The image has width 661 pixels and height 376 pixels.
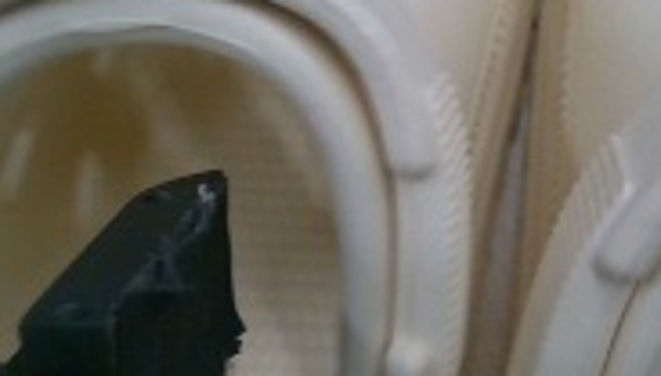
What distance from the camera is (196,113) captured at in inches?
6.83

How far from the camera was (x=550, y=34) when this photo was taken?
0.605ft

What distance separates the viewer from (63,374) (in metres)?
0.072

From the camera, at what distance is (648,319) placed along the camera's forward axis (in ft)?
0.253

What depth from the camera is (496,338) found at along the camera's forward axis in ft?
0.563

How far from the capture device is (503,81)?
0.552ft

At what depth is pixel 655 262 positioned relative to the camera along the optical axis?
7.1cm

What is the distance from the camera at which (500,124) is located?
0.173 meters

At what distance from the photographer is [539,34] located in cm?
18.8
